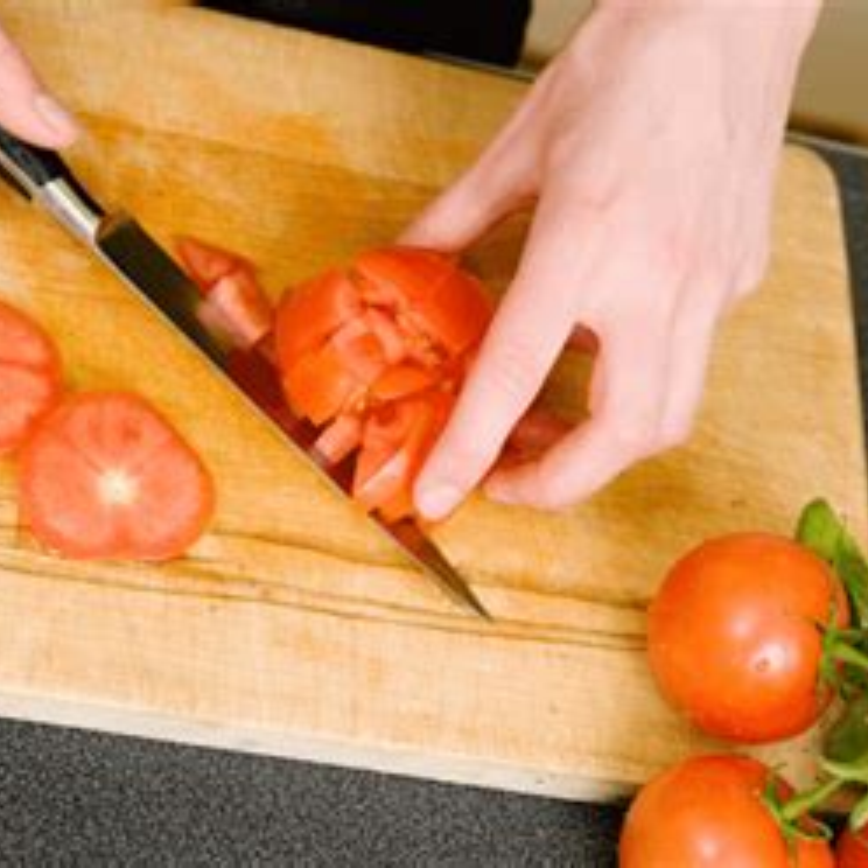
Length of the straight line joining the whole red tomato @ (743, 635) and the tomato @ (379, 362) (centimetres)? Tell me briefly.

It's about 12.4 cm.

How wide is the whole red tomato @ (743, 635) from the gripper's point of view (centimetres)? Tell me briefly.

Around 5.5 cm, I'd say.

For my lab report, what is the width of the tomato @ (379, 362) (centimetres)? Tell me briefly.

Probably around 5.3 cm.

